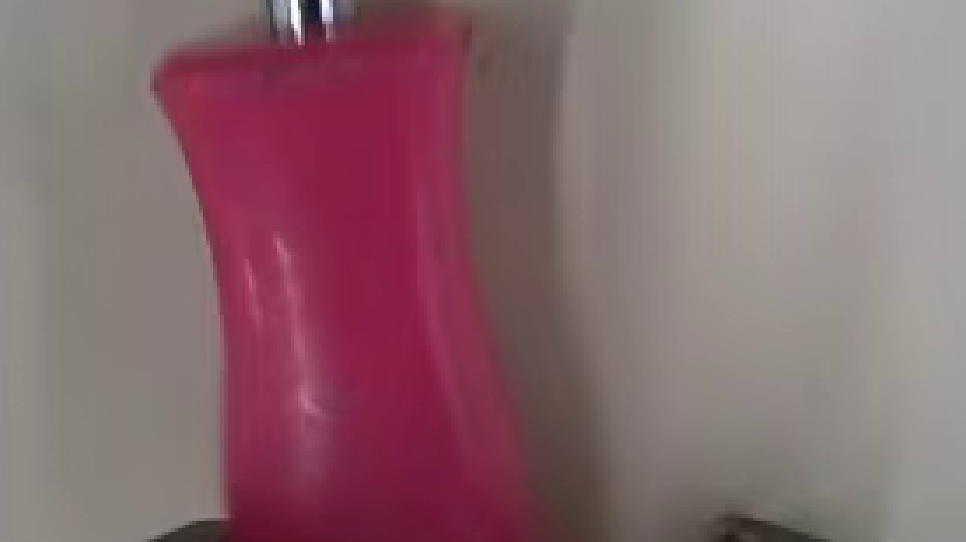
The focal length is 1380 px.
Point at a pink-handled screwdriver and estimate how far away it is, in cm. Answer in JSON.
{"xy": [379, 512], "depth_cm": 8.6}
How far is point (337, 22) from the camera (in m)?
0.08
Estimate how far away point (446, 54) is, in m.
0.08
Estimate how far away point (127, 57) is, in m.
0.09
